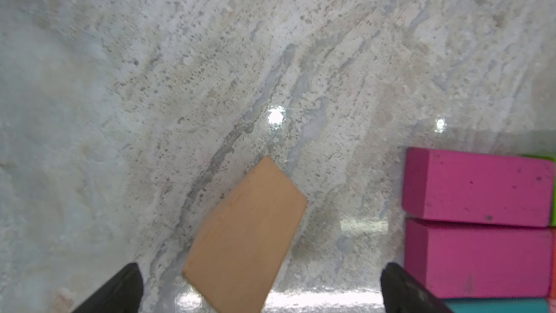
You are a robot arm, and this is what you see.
the magenta bricks at 476,188 less than 20 cm from the end effector fingertips

Yes

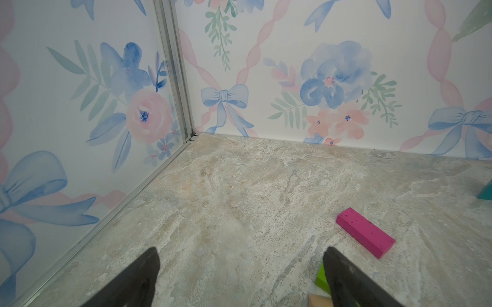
the magenta brick less than 10 cm from the end effector fingertips

No

